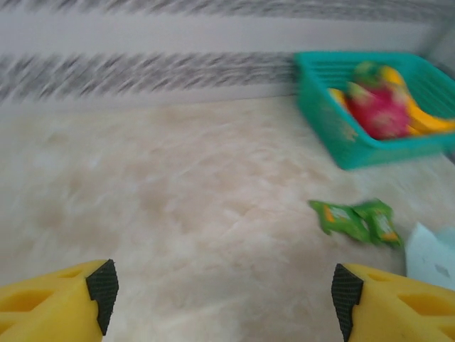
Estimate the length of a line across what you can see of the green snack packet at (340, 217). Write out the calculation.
True size ≈ 4.2 cm
Endpoints: (337, 231), (343, 205)
Size in the image = sqrt((343 - 337)^2 + (231 - 205)^2) = 27 px
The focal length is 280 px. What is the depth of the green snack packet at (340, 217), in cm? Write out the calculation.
Distance from the camera = focal length * true size / size in the image = 280 * 4.2 / 27 = 43.6 cm
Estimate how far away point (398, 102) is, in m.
0.50
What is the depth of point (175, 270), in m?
0.35
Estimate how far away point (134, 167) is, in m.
0.43
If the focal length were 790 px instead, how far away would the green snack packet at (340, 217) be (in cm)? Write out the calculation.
Distance from the camera = focal length * true size / size in the image = 790 * 4.2 / 27 = 122.9 cm
